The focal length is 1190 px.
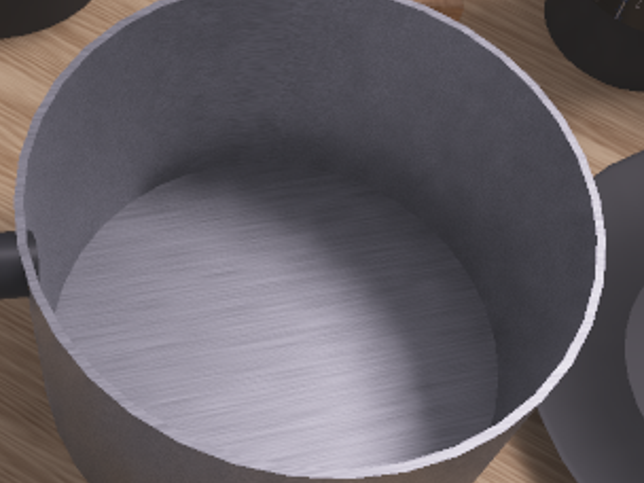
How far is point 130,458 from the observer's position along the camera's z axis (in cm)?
38.7

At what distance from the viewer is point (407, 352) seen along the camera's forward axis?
0.505 m

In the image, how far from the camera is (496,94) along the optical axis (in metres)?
0.461

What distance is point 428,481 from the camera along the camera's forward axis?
37.8 centimetres

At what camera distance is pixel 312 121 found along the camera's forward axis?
0.522 metres
